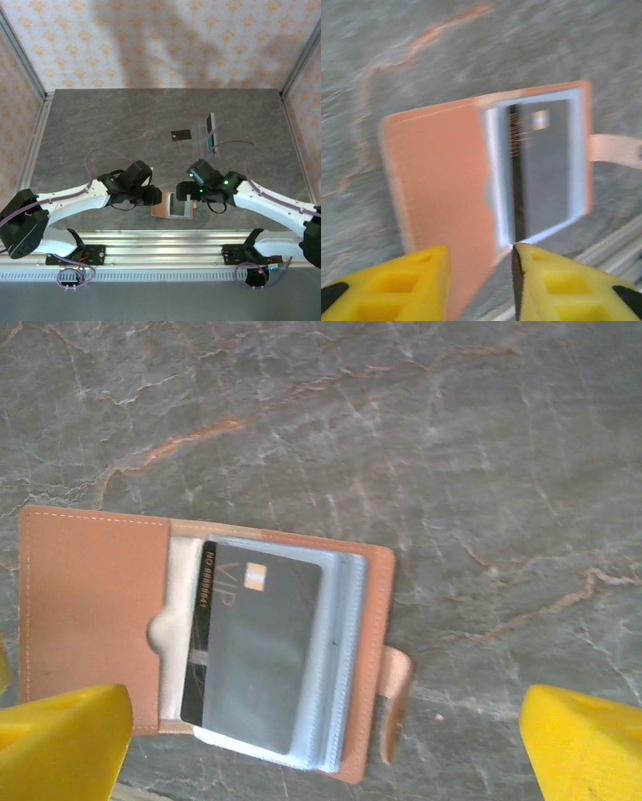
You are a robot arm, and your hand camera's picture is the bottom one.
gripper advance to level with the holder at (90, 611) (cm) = 8.0
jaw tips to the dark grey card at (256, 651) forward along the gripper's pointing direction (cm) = 6.5
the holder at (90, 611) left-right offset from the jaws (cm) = left 10.7
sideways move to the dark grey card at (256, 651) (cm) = left 3.0
